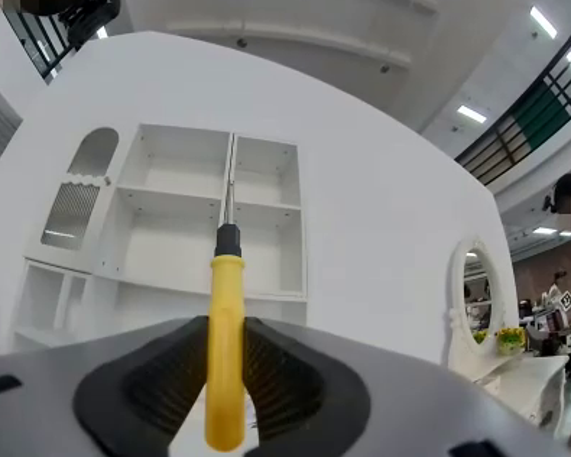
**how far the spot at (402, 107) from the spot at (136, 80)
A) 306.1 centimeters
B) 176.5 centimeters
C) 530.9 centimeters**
C) 530.9 centimeters

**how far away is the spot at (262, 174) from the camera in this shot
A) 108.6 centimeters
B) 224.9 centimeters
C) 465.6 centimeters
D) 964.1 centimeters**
A) 108.6 centimeters

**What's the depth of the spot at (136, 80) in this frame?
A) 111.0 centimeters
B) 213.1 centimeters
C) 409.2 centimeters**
A) 111.0 centimeters

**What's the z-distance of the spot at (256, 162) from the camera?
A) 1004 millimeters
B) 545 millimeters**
A) 1004 millimeters

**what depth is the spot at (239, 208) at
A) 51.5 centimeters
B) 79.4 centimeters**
B) 79.4 centimeters

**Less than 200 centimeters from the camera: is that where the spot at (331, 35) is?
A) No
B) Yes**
A) No

